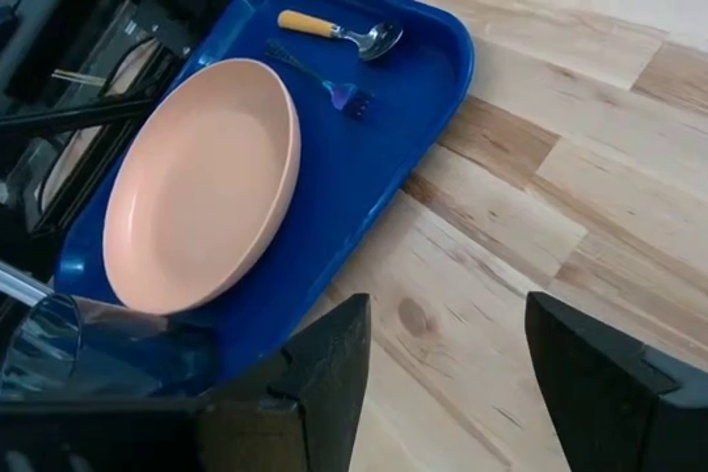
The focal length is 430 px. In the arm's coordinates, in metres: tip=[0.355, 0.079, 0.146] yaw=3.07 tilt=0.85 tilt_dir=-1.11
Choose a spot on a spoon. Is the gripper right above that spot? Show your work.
Spoon: pixel (374, 43)
Spot straight below the gripper: (574, 353)
Offset right in the picture ~ -0.133 m
Offset up in the picture ~ 0.266 m
Picture right, in the arm's axes = (cos(yaw), sin(yaw)) = (cos(3.07), sin(3.07)) = (-0.997, 0.072)
Picture up, in the arm's axes = (-sin(yaw), cos(yaw)) = (-0.072, -0.997)
Move = offset right * picture right + offset up * picture up = -0.133 * (-0.997, 0.072) + 0.266 * (-0.072, -0.997) = (0.113, -0.275) m
Target = tip + move = (0.355, 0.079) + (0.113, -0.275) = (0.468, -0.196) m
Distance to move = sqrt(0.113**2 + (-0.275)**2) = 0.297 m
Lined up (within 0.02 m)? 0.297 >= 0.02, so no
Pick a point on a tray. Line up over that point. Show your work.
Tray: pixel (359, 157)
Spot straight below the gripper: (574, 353)
Offset right in the picture ~ -0.149 m
Offset up in the picture ~ 0.160 m
Picture right, in the arm's axes = (cos(yaw), sin(yaw)) = (cos(3.07), sin(3.07)) = (-0.997, 0.072)
Picture up, in the arm's axes = (-sin(yaw), cos(yaw)) = (-0.072, -0.997)
Move = offset right * picture right + offset up * picture up = -0.149 * (-0.997, 0.072) + 0.160 * (-0.072, -0.997) = (0.137, -0.170) m
Target = tip + move = (0.355, 0.079) + (0.137, -0.170) = (0.492, -0.091) m
Distance to move = sqrt(0.137**2 + (-0.170)**2) = 0.218 m
Lined up already (within 0.02 m)? 0.218 >= 0.02, so no
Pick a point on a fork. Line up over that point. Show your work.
Fork: pixel (350, 98)
Spot straight below the gripper: (574, 353)
Offset right in the picture ~ -0.156 m
Offset up in the picture ~ 0.216 m
Picture right, in the arm's axes = (cos(yaw), sin(yaw)) = (cos(3.07), sin(3.07)) = (-0.997, 0.072)
Picture up, in the arm's axes = (-sin(yaw), cos(yaw)) = (-0.072, -0.997)
Move = offset right * picture right + offset up * picture up = -0.156 * (-0.997, 0.072) + 0.216 * (-0.072, -0.997) = (0.140, -0.227) m
Target = tip + move = (0.355, 0.079) + (0.140, -0.227) = (0.495, -0.148) m
Distance to move = sqrt(0.140**2 + (-0.227)**2) = 0.267 m
Lined up already (within 0.02 m)? 0.267 >= 0.02, so no
